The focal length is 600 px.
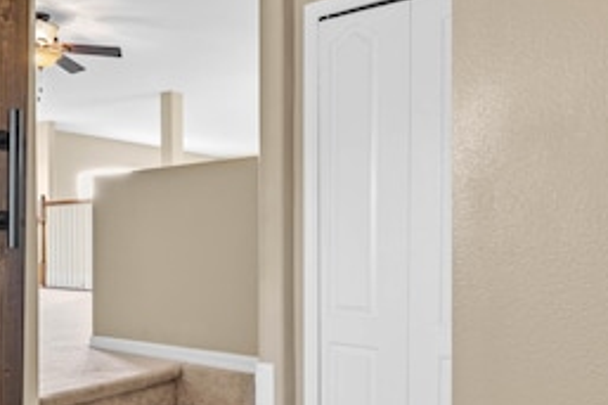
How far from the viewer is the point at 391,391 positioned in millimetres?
2339

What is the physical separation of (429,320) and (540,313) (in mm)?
1342

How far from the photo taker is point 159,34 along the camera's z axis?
4.69m

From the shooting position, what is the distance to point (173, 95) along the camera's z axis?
6.69 metres

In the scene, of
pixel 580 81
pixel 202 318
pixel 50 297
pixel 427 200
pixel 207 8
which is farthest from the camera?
pixel 50 297

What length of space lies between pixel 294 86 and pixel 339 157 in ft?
1.27

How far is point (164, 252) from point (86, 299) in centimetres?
279

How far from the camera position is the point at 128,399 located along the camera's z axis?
2.57 m

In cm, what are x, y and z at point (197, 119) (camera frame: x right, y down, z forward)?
(-150, -112, 832)

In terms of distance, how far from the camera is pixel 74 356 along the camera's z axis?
305 cm

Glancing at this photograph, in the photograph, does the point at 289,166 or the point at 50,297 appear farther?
the point at 50,297

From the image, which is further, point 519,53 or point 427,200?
point 427,200

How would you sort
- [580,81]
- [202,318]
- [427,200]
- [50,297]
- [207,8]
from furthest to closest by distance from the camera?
[50,297] → [207,8] → [202,318] → [427,200] → [580,81]

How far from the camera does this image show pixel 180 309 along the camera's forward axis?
2.99m

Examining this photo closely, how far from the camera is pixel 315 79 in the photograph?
256cm

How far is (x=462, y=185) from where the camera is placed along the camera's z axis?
3.89ft

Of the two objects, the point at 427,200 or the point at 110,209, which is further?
the point at 110,209

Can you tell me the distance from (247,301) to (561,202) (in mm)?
2003

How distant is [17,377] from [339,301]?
1345 millimetres

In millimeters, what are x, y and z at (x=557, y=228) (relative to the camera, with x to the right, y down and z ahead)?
(377, 42, 934)

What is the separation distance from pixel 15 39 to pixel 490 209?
120 cm

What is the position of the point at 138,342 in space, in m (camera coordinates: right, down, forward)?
(-0.89, 0.75, 3.12)

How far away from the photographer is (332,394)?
2479 mm
